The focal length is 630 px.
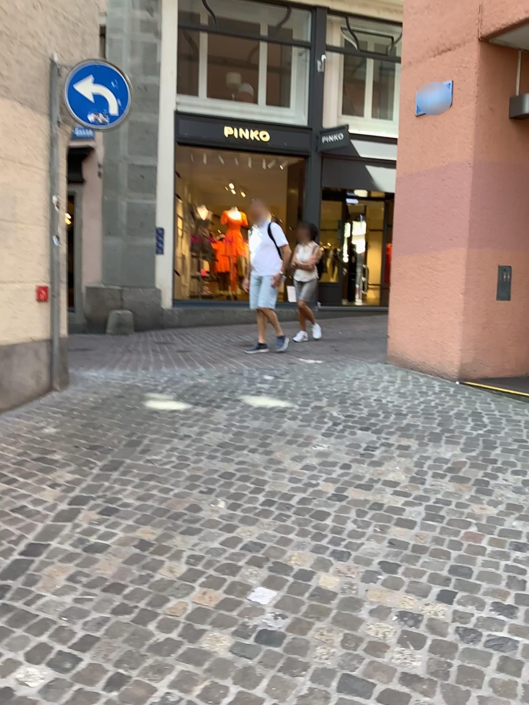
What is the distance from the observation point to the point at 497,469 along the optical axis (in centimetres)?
351

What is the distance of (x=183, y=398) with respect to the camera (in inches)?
195

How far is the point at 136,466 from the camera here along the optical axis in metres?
3.66

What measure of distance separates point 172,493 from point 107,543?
22.1 inches

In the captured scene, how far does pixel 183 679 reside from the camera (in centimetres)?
198

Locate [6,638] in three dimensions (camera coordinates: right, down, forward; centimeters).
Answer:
(-89, 99, 220)

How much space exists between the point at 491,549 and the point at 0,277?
3.76 m

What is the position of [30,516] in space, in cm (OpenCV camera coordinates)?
(-113, 79, 306)

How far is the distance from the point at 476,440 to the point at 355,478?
988mm

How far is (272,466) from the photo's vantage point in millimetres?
3642

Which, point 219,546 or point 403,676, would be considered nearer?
point 403,676

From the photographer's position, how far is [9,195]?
4752 mm

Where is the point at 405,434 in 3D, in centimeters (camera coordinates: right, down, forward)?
(91, 53, 412)

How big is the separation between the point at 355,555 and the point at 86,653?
1.12 m

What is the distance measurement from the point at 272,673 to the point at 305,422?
248cm

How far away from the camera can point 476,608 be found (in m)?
2.29

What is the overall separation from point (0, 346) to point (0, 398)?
0.40 m

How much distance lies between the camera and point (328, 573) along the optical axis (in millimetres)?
2535

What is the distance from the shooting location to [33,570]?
260cm
